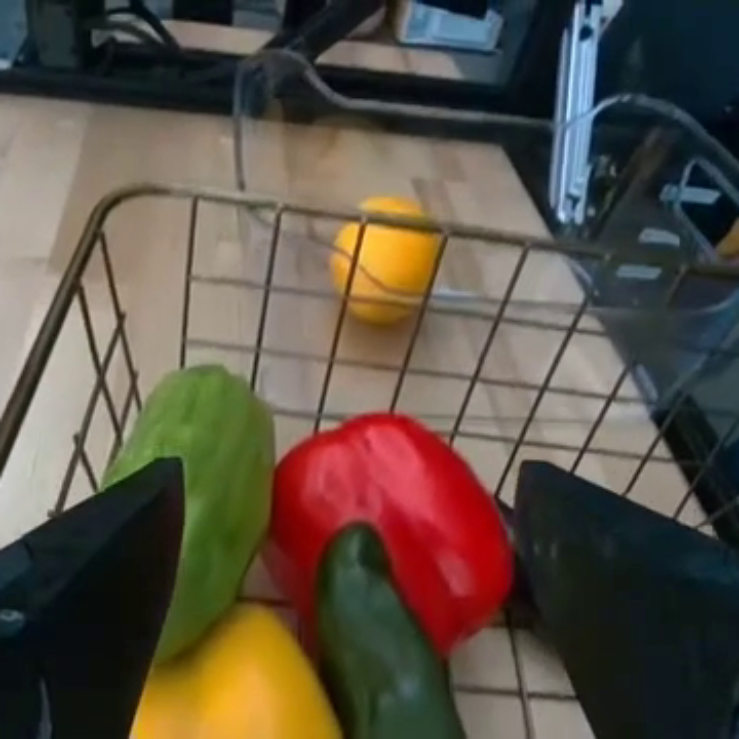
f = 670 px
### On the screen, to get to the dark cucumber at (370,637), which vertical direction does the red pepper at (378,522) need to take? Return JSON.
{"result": "down"}

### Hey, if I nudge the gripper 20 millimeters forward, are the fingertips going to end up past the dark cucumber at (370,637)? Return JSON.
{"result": false}

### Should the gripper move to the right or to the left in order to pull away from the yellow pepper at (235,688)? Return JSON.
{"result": "right"}

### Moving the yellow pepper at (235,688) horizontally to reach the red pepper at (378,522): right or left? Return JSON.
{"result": "right"}

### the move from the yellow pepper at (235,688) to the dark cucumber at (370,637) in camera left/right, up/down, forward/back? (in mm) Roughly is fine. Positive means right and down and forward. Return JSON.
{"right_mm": 33, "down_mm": -7, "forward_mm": 13}

